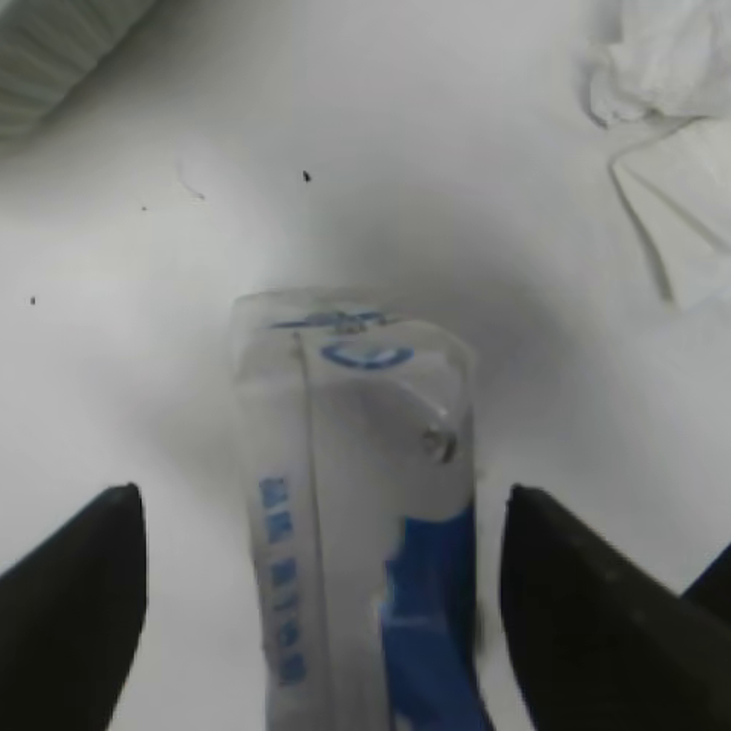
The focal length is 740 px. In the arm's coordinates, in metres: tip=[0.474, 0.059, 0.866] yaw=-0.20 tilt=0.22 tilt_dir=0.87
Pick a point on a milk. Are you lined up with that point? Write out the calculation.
Milk: pixel (354, 503)
Going straight down, the gripper lands at: (325, 545)
Error right in the picture ≈ 0.003 m
Error up in the picture ≈ 0.011 m
Picture right, in the arm's axes = (cos(yaw), sin(yaw)) = (cos(-0.20), sin(-0.20)) = (0.980, -0.199)
Picture up, in the arm's axes = (-sin(yaw), cos(yaw)) = (0.199, 0.980)
Move = error right × picture right + error up × picture up = 0.003 × (0.980, -0.199) + 0.011 × (0.199, 0.980) = (0.005, 0.010) m
New position = tip + move = (0.474, 0.059) + (0.005, 0.010) = (0.479, 0.069) m
Length of the move = √(0.005² + 0.010²) = 0.011 m
Lined up (within 0.02 m)? 0.011 < 0.02, so yes
